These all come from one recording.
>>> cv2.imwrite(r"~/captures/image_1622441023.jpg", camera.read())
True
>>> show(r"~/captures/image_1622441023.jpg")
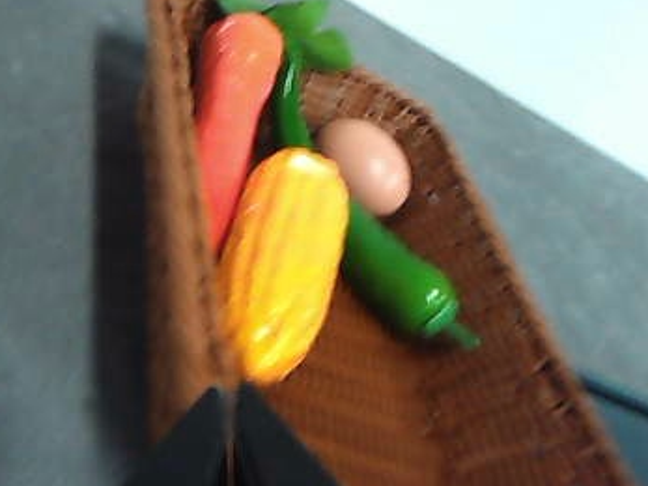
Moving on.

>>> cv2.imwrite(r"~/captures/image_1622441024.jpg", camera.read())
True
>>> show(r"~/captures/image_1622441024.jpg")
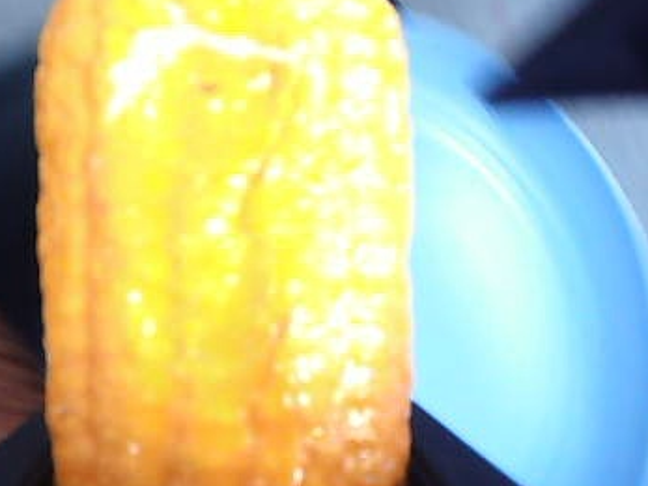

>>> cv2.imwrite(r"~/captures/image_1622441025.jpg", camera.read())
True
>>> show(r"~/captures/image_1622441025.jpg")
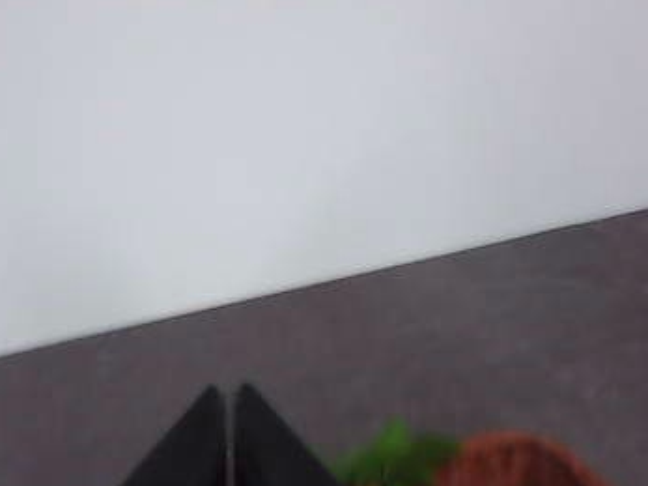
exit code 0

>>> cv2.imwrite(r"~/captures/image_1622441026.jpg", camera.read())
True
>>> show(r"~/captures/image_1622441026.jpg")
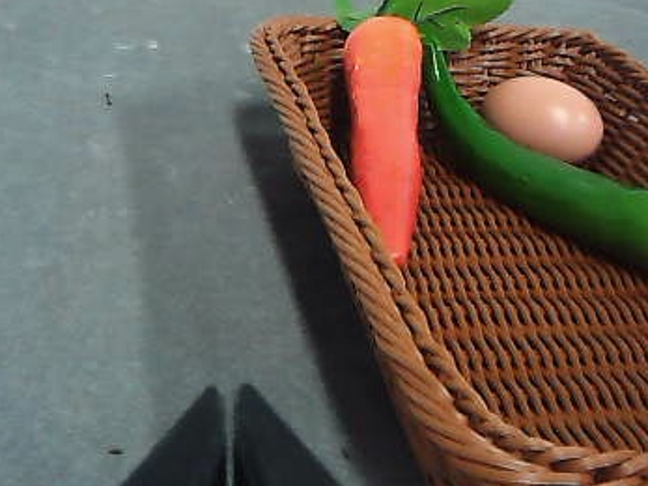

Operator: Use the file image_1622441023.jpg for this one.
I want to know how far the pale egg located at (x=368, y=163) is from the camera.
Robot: Depth: 45 centimetres.
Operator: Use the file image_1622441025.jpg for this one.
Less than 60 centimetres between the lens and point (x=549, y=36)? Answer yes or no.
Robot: No.
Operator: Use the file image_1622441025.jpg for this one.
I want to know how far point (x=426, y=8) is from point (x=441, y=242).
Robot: I'd say 24 centimetres.
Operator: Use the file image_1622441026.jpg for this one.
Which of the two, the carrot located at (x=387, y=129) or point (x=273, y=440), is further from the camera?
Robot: I'd go with the carrot located at (x=387, y=129).
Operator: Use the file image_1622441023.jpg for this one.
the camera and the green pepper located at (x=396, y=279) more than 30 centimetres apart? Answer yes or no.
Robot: Yes.
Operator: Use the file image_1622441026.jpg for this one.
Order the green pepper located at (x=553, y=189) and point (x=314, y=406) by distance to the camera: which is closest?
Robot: The nearer one is point (x=314, y=406).
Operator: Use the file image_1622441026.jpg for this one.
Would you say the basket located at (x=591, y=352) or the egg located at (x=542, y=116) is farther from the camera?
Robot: The egg is farther.
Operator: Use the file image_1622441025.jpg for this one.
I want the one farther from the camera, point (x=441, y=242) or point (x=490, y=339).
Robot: That's point (x=441, y=242).
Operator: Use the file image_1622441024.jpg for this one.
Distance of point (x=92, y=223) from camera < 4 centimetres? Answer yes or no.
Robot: No.
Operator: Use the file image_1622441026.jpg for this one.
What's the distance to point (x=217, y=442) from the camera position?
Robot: The depth is 10 centimetres.
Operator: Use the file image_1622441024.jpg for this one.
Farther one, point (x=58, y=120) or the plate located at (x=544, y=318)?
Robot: The plate located at (x=544, y=318) sits farther back.
